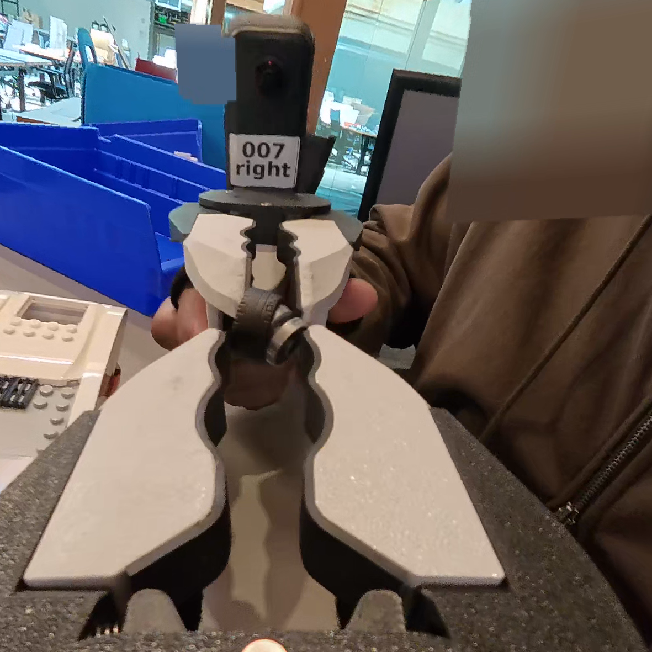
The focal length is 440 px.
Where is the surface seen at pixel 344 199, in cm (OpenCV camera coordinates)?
(13.2, -114.5, 428.8)

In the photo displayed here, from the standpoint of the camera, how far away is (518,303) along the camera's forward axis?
12.48 inches

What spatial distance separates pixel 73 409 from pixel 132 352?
18.4 cm

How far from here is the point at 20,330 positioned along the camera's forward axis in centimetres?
18.5

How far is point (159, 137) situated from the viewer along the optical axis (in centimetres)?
83.9

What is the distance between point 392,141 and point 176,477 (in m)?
0.849

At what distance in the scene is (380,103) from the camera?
4.919 meters

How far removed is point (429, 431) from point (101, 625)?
0.214ft

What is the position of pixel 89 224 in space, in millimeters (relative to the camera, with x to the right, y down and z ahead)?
(-205, -86, 368)

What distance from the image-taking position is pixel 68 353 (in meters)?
0.183

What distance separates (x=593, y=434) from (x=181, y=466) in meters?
0.269

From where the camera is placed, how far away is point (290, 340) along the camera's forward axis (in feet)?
0.452

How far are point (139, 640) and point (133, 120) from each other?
99.4cm

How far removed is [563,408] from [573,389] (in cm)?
1.3

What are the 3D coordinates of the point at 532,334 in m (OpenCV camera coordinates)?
(0.131, 0.008, 0.312)

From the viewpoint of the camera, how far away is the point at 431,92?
792 mm

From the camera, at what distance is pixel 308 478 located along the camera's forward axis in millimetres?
76

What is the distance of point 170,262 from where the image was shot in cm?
37.5
